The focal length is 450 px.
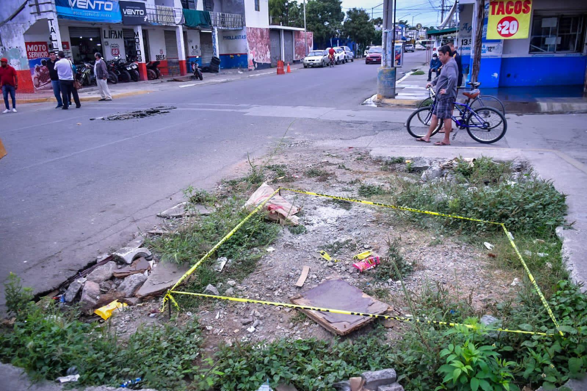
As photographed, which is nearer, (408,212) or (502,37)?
(408,212)

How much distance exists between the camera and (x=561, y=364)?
2777 mm

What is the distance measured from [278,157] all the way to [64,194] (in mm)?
3727

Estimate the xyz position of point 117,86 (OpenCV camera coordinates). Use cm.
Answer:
(-926, -572, 2364)

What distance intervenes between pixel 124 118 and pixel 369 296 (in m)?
11.4

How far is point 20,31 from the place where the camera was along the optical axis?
20906 mm

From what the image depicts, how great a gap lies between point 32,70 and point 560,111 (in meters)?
22.2

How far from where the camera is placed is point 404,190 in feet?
20.1

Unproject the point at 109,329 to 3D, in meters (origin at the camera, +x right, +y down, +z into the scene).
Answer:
(-1.34, 0.97, 3.27)

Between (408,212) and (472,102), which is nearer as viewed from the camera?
(408,212)

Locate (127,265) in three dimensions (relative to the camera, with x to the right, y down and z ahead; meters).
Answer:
(-1.69, 0.72, 4.58)

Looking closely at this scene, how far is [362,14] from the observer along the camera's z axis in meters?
65.4

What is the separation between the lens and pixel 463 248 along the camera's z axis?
183 inches

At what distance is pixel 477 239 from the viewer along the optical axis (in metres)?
4.79

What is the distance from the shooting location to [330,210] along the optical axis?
582 cm

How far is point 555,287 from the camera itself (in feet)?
11.6

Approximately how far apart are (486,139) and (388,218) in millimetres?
5312

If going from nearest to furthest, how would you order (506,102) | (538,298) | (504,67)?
(538,298)
(506,102)
(504,67)

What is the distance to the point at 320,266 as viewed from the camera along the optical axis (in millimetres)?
4426

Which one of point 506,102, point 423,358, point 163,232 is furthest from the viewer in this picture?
point 506,102

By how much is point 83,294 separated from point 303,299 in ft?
6.35

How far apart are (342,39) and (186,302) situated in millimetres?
66813
